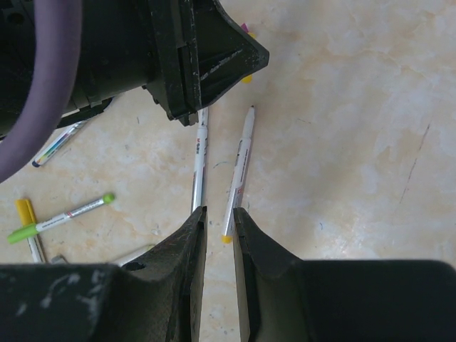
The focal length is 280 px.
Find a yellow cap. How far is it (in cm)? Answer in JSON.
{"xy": [24, 206], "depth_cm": 33.5}
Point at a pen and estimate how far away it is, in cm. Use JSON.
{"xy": [236, 190], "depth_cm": 26.0}
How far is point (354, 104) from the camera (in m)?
0.24
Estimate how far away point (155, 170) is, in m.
0.29
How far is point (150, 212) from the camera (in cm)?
29.5
